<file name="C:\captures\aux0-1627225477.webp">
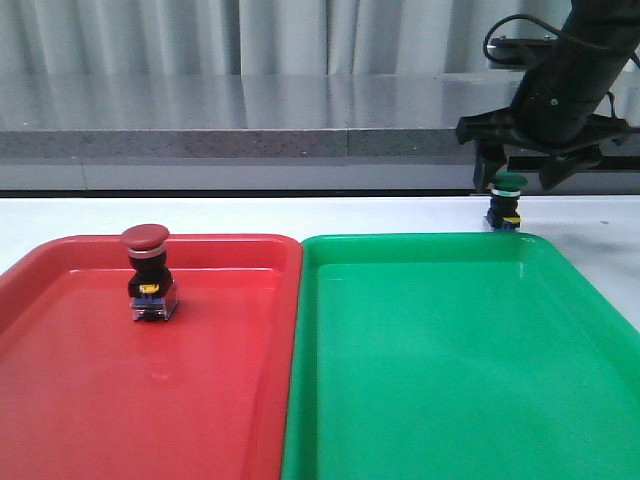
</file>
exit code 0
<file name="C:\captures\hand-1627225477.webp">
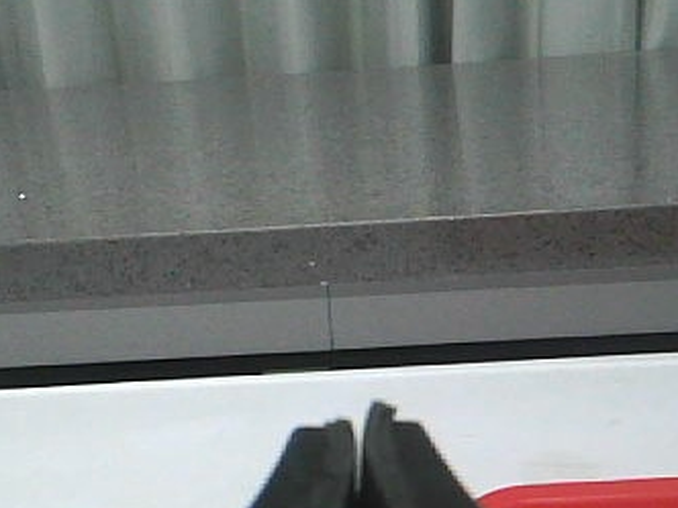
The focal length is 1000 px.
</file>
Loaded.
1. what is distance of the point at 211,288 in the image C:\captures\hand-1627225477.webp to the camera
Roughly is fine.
64cm
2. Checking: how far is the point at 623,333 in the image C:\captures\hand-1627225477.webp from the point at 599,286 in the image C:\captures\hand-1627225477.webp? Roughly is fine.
4cm
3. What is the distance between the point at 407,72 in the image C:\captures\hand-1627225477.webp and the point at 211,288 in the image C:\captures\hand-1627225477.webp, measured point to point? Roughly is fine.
55cm
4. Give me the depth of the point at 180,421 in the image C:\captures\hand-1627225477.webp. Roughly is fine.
60cm
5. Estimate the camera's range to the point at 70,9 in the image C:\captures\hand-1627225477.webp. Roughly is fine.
113cm
